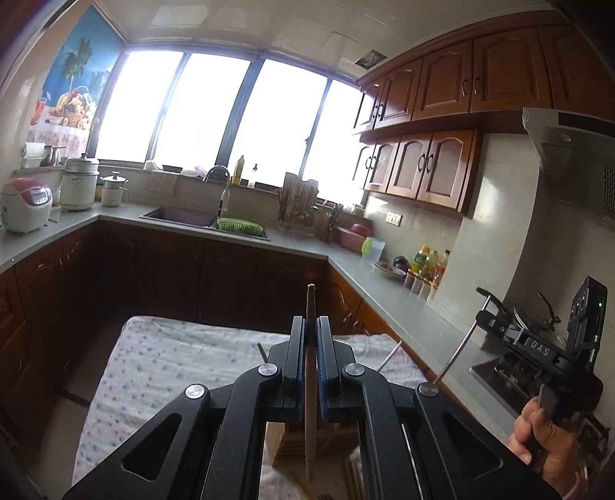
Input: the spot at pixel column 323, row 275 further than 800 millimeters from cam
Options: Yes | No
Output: Yes
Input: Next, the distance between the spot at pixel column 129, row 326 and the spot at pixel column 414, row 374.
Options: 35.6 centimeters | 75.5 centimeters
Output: 75.5 centimeters
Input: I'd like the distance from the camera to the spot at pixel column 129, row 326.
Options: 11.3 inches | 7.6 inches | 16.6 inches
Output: 16.6 inches
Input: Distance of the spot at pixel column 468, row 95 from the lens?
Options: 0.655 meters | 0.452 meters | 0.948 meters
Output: 0.655 meters
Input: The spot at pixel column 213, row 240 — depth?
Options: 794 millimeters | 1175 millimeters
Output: 1175 millimeters
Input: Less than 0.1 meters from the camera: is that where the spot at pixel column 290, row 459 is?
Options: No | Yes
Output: No
